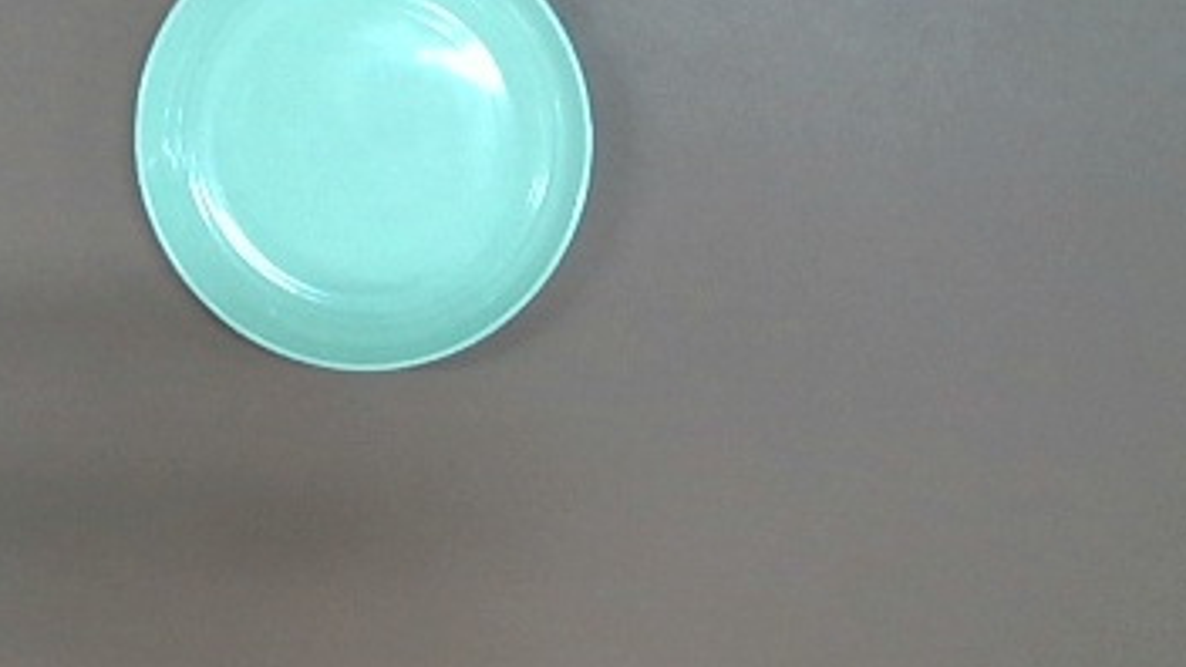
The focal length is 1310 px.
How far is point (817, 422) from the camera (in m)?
0.61
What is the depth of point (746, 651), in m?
0.63
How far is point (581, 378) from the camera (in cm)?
60.7
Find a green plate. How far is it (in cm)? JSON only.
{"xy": [365, 129], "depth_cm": 58.5}
